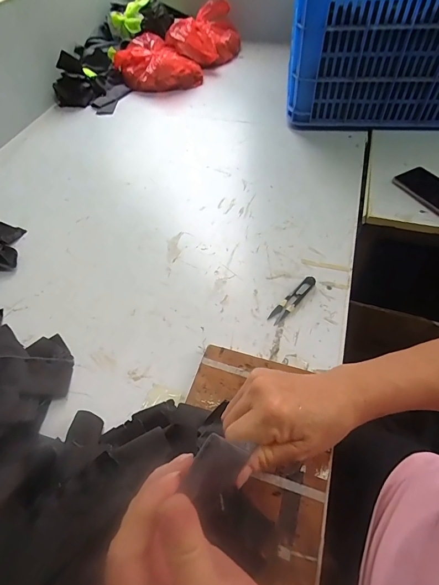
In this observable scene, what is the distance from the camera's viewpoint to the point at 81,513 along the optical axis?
1.036 ft

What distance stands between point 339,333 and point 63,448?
37.7 cm

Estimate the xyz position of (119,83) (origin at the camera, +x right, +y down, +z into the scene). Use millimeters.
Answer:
(-301, -630, 1008)

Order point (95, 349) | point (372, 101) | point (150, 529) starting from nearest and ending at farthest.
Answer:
point (150, 529), point (95, 349), point (372, 101)

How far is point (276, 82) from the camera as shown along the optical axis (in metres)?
1.04

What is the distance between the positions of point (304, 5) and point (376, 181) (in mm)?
355

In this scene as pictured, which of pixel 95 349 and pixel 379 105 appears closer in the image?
pixel 95 349

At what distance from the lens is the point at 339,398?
25.3cm

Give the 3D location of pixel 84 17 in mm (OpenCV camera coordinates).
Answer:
(-409, -832, 1011)

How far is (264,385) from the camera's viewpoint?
0.806 ft

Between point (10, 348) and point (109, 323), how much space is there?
13.7 centimetres

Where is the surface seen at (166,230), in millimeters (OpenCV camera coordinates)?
(-100, -117, 636)

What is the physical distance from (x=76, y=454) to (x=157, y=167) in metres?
0.61

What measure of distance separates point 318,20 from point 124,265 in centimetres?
58.6

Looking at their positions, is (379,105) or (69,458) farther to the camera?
(379,105)

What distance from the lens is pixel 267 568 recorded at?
0.32 m

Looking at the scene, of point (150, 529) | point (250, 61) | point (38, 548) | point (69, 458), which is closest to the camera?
point (150, 529)

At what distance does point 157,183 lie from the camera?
28.49 inches

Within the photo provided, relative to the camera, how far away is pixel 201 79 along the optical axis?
0.99 metres

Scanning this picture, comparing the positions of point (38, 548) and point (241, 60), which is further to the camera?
point (241, 60)

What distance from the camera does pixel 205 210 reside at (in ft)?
2.16

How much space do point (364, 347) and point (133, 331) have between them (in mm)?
615

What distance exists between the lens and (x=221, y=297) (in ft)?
1.73
